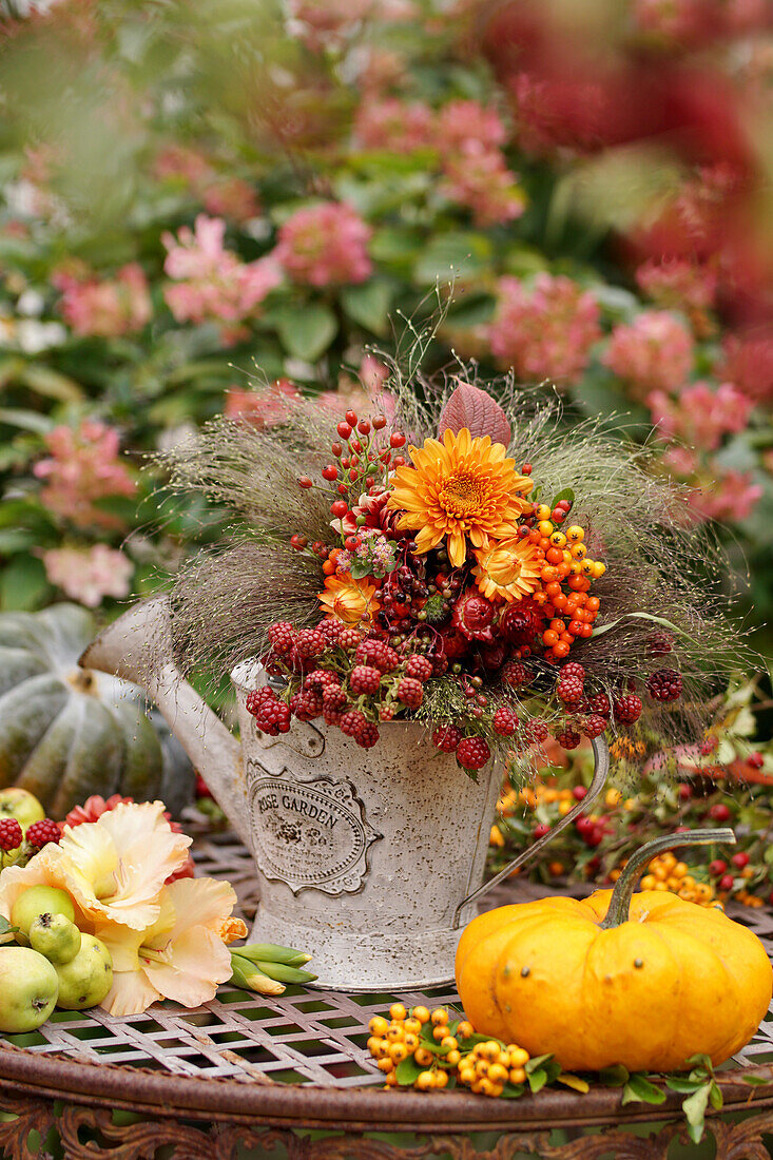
**Question:** real length of the yellow pumpkin, in millimetres? Don't use digits.
**Answer:** One hundred sixty-seven millimetres

**Question:** how long the autumn bouquet is, in millimetres? Don't use digits.
**Answer:** Three hundred forty-four millimetres

**Question:** Tell me how wide the small green apple @ (84, 975) is. Report lengths in millimetres. Don't use digits.
**Answer:** Forty-four millimetres

**Question:** The white metal watering can @ (335, 823) and the autumn bouquet @ (451, 577): distance, in millimetres? Don't use digits.
**Answer:** One hundred sixty-five millimetres

**Question:** Distance of the white metal watering can from the lens, in millimetres? Don't use digits.
**Answer:** One thousand twelve millimetres

